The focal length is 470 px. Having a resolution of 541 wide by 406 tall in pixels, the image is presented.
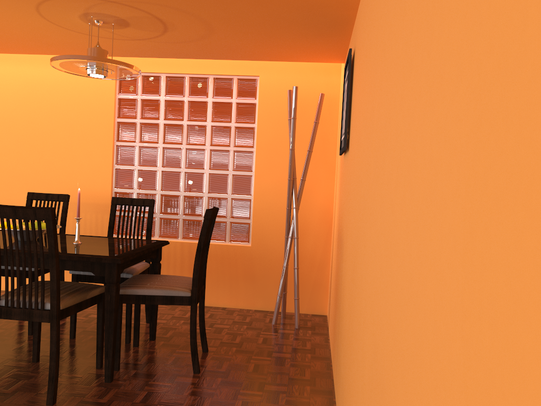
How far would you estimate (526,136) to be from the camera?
13.0 inches

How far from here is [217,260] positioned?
11.4ft

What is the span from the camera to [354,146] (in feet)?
5.94

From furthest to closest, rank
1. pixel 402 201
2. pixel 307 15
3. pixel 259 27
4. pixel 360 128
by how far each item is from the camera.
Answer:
pixel 259 27
pixel 307 15
pixel 360 128
pixel 402 201

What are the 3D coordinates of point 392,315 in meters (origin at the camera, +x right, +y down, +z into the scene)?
(0.21, 0.19, 0.81)

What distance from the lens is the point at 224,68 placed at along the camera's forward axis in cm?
343

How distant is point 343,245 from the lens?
2.12 metres

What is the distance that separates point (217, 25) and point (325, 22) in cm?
54

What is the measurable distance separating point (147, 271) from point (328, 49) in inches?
68.2

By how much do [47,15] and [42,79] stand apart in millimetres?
1394

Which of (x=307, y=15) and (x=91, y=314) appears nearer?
(x=307, y=15)

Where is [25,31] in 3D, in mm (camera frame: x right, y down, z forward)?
(-1368, -956, 2612)

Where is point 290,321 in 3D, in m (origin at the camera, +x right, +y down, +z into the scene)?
(0.14, 0.82, 3.22)

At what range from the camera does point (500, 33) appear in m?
0.39

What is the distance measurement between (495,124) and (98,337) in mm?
2256

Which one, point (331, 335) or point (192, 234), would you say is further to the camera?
point (192, 234)

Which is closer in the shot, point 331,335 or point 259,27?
point 259,27

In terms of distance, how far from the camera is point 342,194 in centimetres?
240

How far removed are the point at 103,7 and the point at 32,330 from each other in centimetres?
181

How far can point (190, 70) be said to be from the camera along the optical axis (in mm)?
3451

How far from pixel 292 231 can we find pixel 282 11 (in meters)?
1.49

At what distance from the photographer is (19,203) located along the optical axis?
362 centimetres

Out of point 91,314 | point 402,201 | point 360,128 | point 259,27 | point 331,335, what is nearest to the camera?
point 402,201
